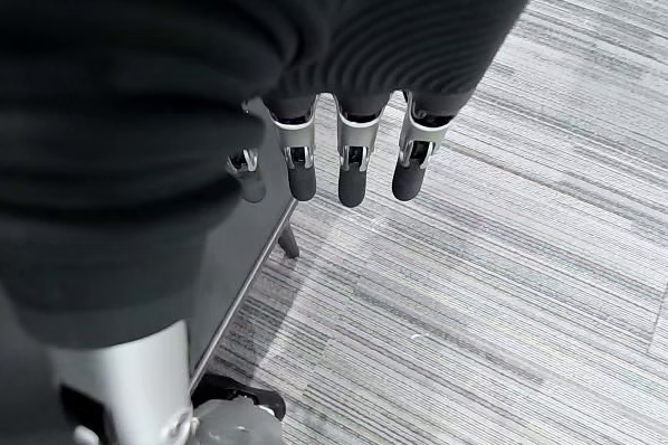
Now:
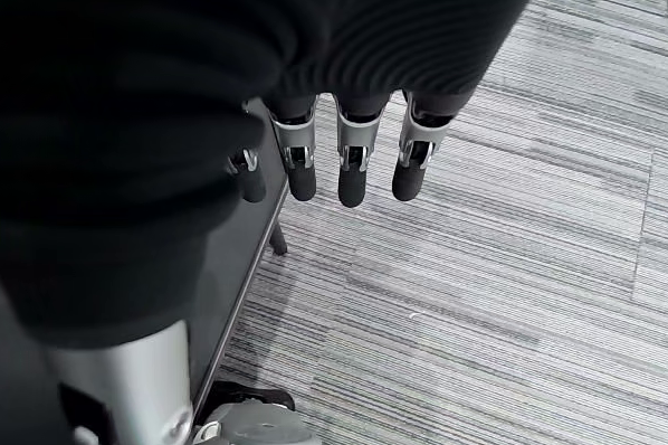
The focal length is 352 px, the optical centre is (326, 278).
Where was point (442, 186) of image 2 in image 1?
[463, 209]
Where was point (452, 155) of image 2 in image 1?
[478, 179]
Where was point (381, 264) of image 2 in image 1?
[390, 280]
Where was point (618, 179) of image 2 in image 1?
[650, 224]
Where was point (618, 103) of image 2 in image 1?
[660, 145]
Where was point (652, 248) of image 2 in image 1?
out of view
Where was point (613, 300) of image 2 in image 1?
[628, 350]
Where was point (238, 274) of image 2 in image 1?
[237, 276]
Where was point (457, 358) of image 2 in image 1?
[455, 387]
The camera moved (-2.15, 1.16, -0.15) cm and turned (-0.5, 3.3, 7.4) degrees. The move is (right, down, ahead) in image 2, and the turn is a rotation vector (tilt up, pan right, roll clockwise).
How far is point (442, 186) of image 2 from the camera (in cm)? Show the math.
Match in image 1: (463, 209)
Lens distortion: small
Corrected for the turn = (463, 209) rotated by (0.5, -3.3, -7.4) degrees = (430, 192)
Disparity in x = 430 - 442 = -12 px
Pixels from centre = 430 - 326 = 104 px
Depth = (focal length × move right - pixels from centre × move ahead) / disparity = (352 × (-2.15) - 104 × (-0.15)) / (-12) = (-756.8 - (-15.6)) / (-12) = -741.2 / (-12) = 61.8 cm
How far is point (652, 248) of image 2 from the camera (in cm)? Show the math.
Match in image 1: out of view, so can't triangulate
Depth ≈ 59.7 cm
